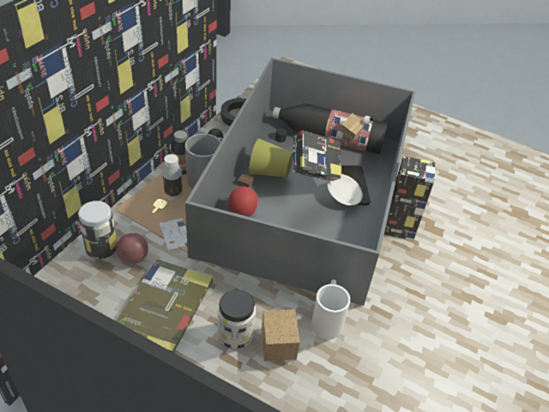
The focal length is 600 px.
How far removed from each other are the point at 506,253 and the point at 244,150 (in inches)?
27.72

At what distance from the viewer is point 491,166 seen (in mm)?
1633

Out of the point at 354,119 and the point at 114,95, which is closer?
the point at 354,119

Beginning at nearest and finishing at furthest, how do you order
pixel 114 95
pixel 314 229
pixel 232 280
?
pixel 232 280 → pixel 314 229 → pixel 114 95

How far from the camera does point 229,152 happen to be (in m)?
1.420

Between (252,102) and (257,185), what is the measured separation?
0.213 metres

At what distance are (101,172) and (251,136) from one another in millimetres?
498

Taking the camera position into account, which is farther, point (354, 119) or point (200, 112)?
point (200, 112)

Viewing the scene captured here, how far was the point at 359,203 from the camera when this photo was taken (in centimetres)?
147.4

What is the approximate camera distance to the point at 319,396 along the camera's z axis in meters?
1.112

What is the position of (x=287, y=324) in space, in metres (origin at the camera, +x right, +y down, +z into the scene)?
(0.026, 0.228, 1.147)

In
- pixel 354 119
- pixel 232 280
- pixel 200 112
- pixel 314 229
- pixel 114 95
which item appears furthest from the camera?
pixel 200 112

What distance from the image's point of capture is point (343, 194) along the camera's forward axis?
1.478 meters

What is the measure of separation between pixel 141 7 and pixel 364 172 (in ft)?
2.491

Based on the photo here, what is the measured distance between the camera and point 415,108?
180.3cm

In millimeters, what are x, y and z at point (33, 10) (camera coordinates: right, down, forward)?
(-528, -427, 1333)

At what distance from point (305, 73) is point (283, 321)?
29.49 inches

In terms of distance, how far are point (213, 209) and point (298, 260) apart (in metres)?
0.202

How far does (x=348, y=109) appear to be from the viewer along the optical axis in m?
1.654

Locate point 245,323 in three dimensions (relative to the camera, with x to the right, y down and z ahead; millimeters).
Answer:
(-53, 218, 1115)

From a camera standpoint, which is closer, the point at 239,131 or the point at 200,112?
the point at 239,131

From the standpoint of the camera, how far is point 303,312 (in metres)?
1.243

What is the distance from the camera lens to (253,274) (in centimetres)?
130.1
